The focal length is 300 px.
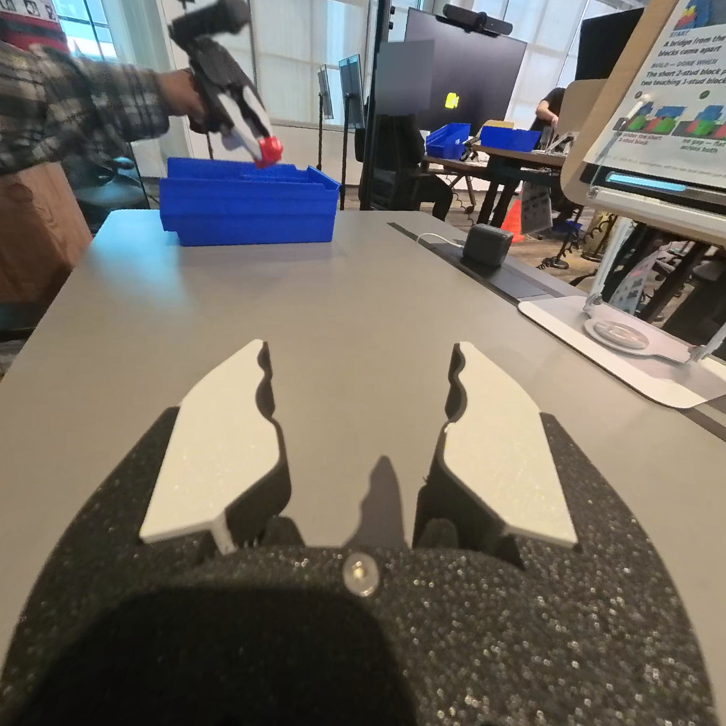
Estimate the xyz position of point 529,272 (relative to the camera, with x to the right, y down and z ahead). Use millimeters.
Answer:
(318, -172, 581)

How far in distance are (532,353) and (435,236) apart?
442 mm

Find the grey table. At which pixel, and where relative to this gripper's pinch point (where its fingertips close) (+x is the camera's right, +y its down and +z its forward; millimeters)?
(353, 306), offset (-13, -67, 266)

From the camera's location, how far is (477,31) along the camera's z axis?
11.127 feet

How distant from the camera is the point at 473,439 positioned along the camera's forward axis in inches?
3.11

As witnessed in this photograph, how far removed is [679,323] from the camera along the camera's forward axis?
3.024ft

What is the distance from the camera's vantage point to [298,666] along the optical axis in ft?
0.131

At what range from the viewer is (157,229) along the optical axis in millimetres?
562

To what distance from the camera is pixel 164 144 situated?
143.87 inches

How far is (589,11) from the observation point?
4.883 m

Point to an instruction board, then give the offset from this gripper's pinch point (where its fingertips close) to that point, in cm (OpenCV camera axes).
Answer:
[668,98], offset (30.8, -25.7, 16.3)

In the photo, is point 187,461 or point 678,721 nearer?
point 678,721

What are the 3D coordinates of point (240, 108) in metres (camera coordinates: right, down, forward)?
(-0.199, -0.414, 0.495)

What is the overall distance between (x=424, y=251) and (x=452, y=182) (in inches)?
184.59

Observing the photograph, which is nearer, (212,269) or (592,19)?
(212,269)

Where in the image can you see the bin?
(251, 212)

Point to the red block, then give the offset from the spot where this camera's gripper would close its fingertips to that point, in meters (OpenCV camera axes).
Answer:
(270, 149), offset (-0.151, -0.340, 0.355)

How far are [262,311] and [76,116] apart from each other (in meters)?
0.358

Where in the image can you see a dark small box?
[486, 244]

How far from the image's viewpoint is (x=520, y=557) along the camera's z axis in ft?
0.183

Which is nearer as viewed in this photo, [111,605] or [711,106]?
[111,605]

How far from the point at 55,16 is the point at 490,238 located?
837 millimetres
